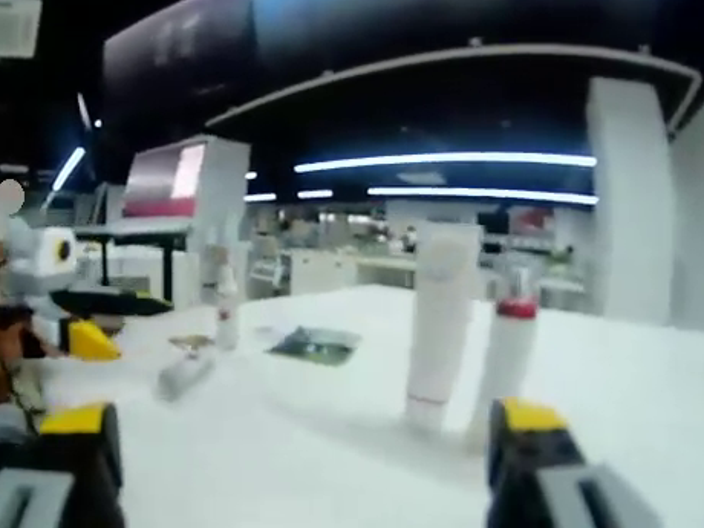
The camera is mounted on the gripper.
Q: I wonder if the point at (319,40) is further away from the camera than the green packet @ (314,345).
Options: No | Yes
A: Yes
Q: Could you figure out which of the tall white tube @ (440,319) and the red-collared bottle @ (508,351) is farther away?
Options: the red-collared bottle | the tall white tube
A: the tall white tube
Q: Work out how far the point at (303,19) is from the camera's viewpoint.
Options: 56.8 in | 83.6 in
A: 83.6 in
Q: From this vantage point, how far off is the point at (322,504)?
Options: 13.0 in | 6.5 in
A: 6.5 in
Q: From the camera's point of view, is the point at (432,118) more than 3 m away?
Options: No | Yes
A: Yes
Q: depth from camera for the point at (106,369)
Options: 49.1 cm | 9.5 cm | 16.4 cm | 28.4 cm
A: 28.4 cm
